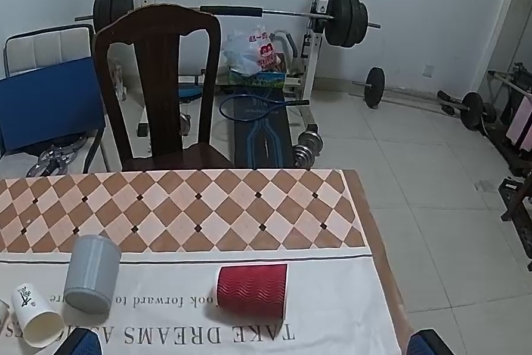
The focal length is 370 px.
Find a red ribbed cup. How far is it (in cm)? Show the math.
Position in the image: (251, 291)
Edges: (215, 294), (285, 294)
Size in pixels = 285 - 215 = 70 px
Real size ~ 9.4 cm
Depth = focal length * real size / size in pixels = 370 * 9.4 / 70 = 49.7 cm
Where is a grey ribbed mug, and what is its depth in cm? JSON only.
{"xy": [92, 274], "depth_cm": 46.4}
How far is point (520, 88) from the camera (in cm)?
185.9
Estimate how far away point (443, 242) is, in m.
1.512
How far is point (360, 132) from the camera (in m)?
2.014
